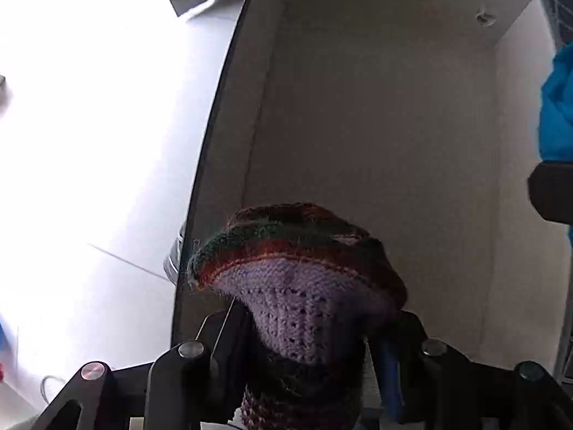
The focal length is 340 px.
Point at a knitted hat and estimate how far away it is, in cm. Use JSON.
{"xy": [317, 282], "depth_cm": 7.5}
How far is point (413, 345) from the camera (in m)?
0.080
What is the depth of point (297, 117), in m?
0.245
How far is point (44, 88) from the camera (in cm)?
83.1
